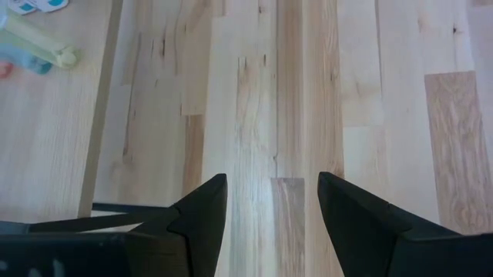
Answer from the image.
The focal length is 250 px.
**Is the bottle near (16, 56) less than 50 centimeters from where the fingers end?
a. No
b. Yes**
b

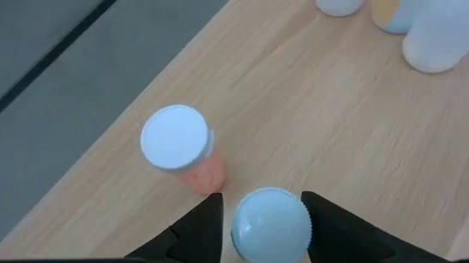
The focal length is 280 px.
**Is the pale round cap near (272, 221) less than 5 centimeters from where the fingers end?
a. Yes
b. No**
a

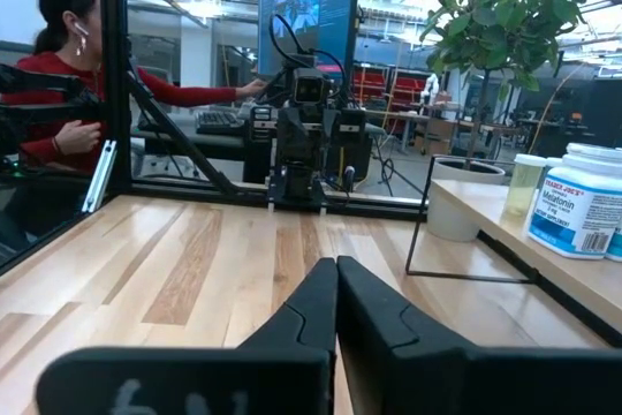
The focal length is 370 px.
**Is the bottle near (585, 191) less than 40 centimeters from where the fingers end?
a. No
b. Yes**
b

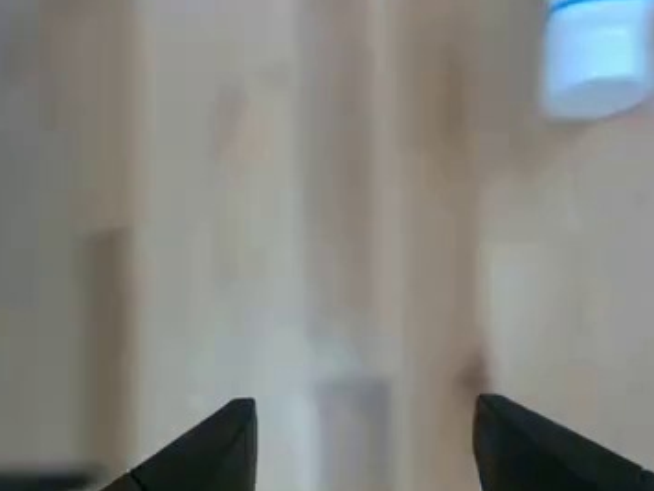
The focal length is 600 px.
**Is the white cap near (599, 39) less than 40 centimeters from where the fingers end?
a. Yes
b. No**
a

